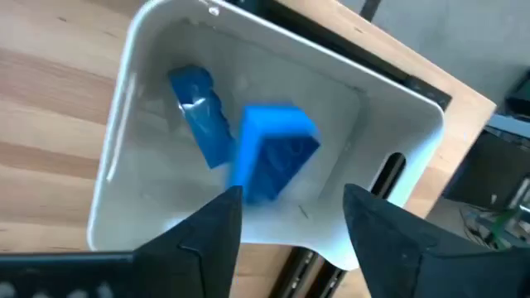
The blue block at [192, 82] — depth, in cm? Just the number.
16.2

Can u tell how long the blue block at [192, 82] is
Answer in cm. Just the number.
6.7

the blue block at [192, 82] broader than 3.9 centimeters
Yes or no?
No

